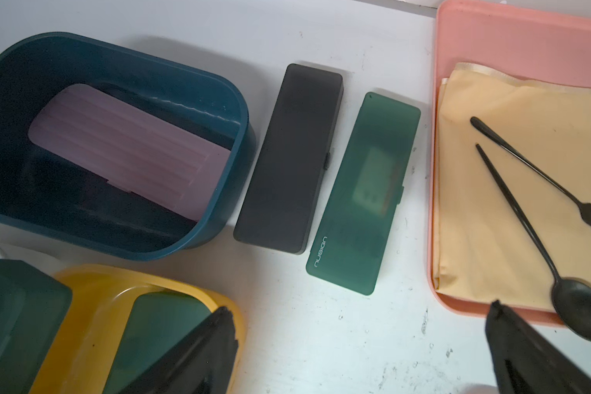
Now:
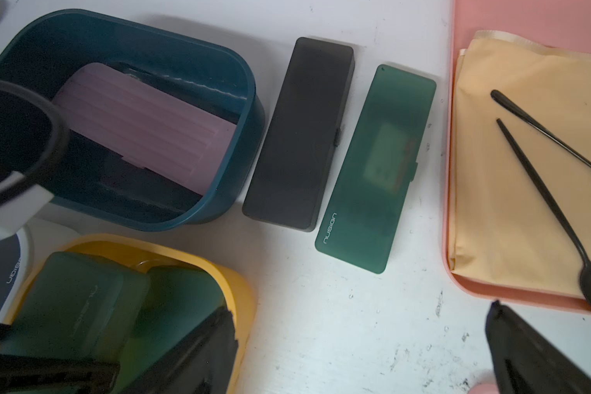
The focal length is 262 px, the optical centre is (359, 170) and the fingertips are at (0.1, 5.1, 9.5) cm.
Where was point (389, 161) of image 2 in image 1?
[376, 184]
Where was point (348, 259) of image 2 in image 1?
[337, 281]
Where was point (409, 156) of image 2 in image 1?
[395, 180]
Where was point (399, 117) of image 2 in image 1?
[386, 143]
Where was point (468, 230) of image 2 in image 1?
[451, 250]
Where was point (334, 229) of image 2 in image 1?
[325, 252]
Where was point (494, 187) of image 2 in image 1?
[474, 209]
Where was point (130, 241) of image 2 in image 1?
[119, 271]
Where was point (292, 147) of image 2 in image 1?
[284, 171]
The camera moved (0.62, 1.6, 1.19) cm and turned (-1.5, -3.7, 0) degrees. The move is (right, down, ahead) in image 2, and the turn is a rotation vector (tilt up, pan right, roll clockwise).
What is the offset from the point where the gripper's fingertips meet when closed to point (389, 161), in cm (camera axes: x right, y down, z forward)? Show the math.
Match in image 1: (376, 184)
Lens distortion: small, but non-square pixels can throw off triangulation
Depth by eye ~ 26.5 cm
Right of the camera = (x - centre x) * depth / focal length = (389 - 359) * 26.5 / 262 = 3.0 cm
Down from the camera = (y - centre y) * depth / focal length = (161 - 170) * 26.5 / 262 = -0.9 cm
Offset = (right, down, depth) - fingertips = (3.0, -0.9, 26.5) - (0.1, 5.1, 9.5) = (2.9, -6.0, 17.0) cm
Between the fingers? no
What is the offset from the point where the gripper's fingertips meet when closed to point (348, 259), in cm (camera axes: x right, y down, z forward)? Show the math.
Match in image 1: (337, 281)
Lens distortion: small, but non-square pixels can throw off triangulation
Depth by eye ~ 23.4 cm
Right of the camera ~ -1.1 cm
Down from the camera ~ 7.5 cm
Offset = (right, down, depth) - fingertips = (-1.1, 7.5, 23.4) - (0.1, 5.1, 9.5) = (-1.2, 2.4, 13.9) cm
Between the fingers? no
